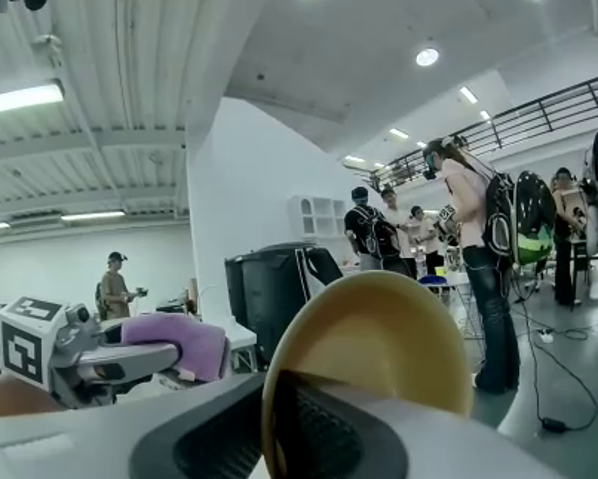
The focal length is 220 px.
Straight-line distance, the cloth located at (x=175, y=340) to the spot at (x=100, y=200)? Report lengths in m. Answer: They're about 4.38 m apart.
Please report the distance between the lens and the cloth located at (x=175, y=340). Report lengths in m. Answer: Maybe 0.19 m.
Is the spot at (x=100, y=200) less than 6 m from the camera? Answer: yes
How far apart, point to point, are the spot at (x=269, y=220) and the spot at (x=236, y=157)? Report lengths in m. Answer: Close to 0.95 m.
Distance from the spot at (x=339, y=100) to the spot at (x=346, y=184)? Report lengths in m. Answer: It's about 3.80 m.
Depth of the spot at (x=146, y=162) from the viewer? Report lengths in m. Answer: 2.72 m.
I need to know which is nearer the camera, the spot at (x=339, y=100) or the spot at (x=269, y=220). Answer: It looks like the spot at (x=269, y=220) is nearer.
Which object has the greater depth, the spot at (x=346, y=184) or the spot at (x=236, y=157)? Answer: The spot at (x=346, y=184), I'd say.
